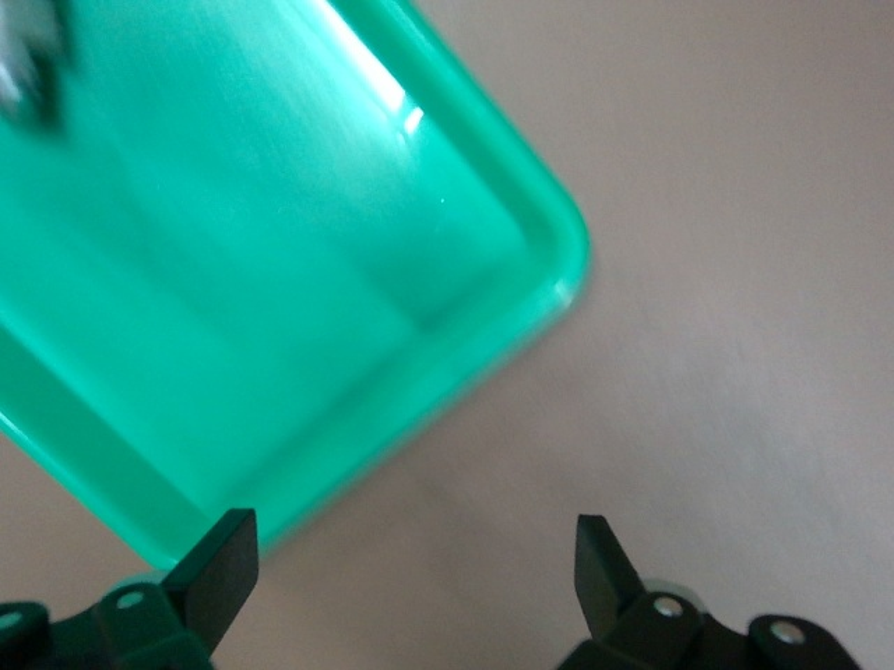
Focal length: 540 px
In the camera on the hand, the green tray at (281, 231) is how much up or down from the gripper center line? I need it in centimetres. 10.3 cm up
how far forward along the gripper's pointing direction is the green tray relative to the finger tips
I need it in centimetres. 7.9 cm
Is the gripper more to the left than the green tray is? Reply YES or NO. NO
